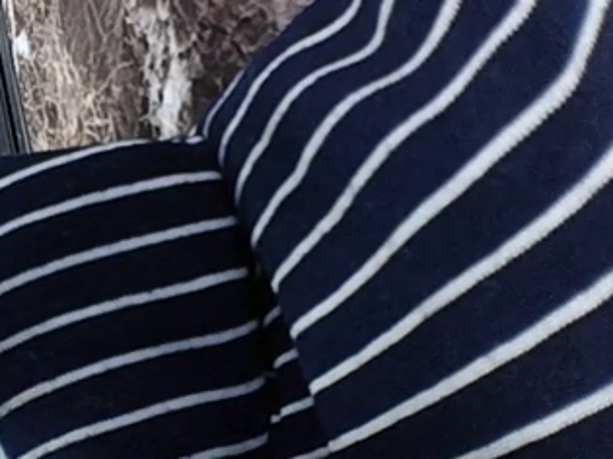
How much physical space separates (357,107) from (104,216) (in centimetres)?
3.1

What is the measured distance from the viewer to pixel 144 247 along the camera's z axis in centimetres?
7.4

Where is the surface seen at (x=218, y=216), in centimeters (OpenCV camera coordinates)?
(-1.0, -0.2, 7.9)

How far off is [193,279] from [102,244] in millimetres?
11

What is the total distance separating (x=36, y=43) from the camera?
0.167m

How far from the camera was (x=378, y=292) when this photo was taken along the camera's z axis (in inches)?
2.50

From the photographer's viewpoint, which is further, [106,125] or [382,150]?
[106,125]

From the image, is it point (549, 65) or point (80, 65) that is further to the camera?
point (80, 65)

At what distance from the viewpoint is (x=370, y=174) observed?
64 mm

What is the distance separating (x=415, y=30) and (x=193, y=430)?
0.156 ft

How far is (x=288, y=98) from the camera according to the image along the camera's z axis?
73 millimetres

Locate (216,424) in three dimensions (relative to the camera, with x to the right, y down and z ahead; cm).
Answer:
(-1.0, 2.2, 7.2)

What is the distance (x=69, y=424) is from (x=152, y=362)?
0.038 ft

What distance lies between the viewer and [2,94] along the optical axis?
201 millimetres

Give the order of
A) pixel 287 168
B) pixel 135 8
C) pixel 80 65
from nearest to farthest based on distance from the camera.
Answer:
pixel 287 168 → pixel 135 8 → pixel 80 65

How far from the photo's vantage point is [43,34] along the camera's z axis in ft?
0.527

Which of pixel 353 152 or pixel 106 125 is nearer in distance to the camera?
pixel 353 152

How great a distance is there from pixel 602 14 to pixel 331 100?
0.099 feet

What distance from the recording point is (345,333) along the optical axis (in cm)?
6.7

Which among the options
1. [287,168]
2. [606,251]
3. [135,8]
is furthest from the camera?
[135,8]

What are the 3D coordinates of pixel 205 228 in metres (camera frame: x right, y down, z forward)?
(-0.012, 0.000, 0.078)

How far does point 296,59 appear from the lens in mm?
72
